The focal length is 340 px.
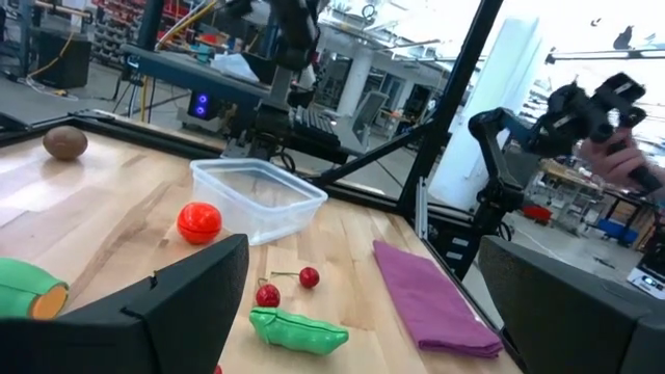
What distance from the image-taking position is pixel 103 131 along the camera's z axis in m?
0.724

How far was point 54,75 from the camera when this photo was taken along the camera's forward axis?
3.247 metres

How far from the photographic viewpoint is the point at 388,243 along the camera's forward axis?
65.0 cm

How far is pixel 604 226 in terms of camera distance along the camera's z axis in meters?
4.364

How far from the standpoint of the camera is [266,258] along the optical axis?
1.542 ft

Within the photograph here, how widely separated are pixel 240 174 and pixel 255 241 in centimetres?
19.1

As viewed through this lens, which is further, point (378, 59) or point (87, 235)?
point (378, 59)

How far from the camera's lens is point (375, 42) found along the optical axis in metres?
4.485

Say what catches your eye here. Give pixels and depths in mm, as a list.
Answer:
- produce (296, 329): 316 mm

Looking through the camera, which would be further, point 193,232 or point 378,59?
point 378,59

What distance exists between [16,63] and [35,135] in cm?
376.1

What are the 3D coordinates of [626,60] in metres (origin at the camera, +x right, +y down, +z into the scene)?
(3.316, -1.481, 3.799)

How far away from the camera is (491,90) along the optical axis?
3.539m

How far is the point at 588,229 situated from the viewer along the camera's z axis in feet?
14.475

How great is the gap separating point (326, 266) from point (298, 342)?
0.625 feet

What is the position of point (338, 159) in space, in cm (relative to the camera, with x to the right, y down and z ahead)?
(0.8, -9.7, 105.2)

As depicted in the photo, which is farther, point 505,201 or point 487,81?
point 487,81

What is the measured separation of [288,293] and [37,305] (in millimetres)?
236
